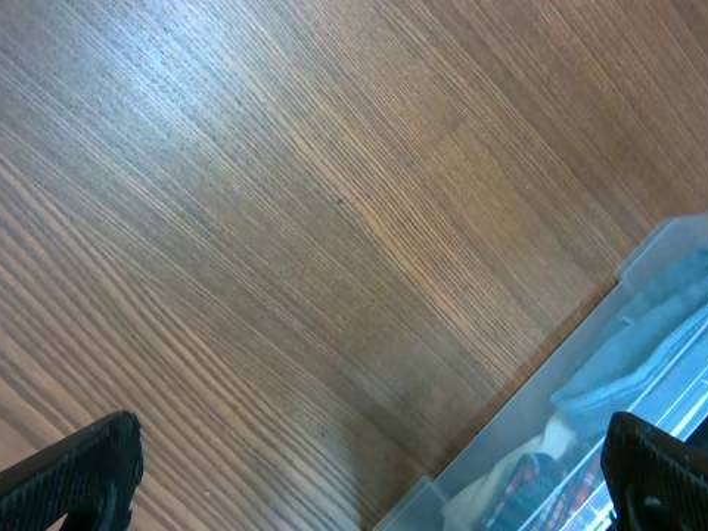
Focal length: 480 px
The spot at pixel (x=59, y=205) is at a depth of 0.279 m.
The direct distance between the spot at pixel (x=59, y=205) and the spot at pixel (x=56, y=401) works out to 0.116 m.
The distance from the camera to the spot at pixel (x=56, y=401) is 0.290 m.
